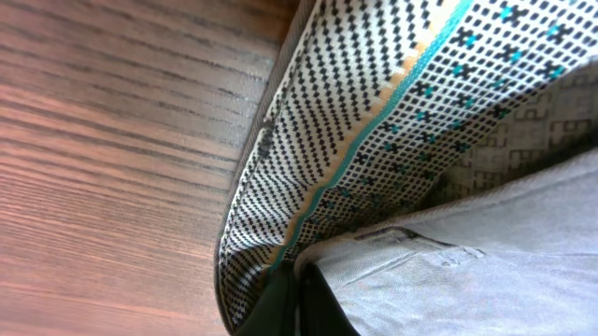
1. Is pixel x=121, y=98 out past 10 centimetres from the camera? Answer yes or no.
No.
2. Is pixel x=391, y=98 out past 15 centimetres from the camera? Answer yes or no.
No.
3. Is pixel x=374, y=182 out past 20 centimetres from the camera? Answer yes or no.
No.
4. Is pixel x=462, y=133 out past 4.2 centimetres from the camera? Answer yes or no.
Yes.
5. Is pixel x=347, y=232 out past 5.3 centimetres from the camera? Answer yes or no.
Yes.
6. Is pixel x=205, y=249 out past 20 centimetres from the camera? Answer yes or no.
No.
